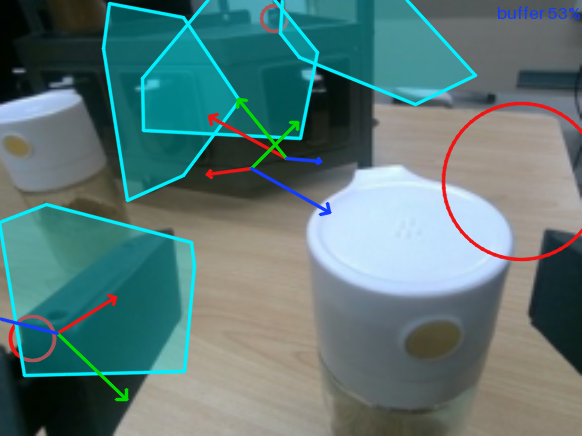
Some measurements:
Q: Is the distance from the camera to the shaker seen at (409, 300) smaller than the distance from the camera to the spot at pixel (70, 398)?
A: No
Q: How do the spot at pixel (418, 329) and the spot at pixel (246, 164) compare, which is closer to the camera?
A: spot at pixel (418, 329)
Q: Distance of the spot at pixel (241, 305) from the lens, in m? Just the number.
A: 0.253
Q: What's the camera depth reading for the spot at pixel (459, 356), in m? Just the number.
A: 0.097
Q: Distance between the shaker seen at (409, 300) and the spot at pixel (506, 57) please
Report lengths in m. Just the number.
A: 1.740
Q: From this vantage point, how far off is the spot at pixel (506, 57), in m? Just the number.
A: 1.480
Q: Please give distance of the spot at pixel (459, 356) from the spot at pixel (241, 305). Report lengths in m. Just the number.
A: 0.174
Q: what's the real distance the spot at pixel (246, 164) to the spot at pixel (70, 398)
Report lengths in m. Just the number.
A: 0.273
